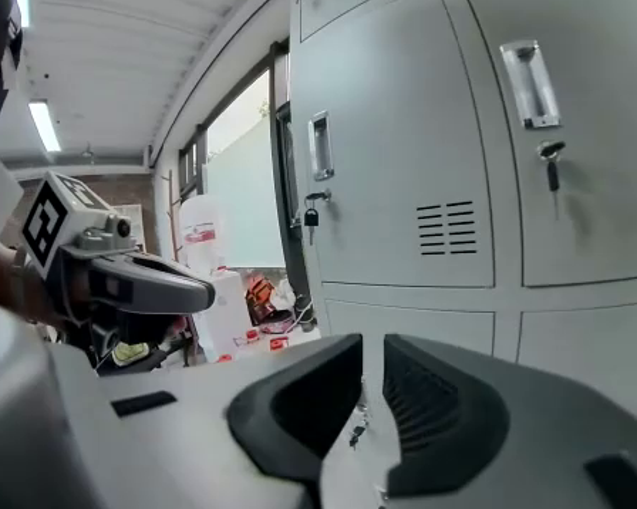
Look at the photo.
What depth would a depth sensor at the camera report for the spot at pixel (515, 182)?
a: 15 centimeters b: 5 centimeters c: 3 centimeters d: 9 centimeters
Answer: a
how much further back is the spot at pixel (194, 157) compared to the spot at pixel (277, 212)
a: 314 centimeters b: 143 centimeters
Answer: b
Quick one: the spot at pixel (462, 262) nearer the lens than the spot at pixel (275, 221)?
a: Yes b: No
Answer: a
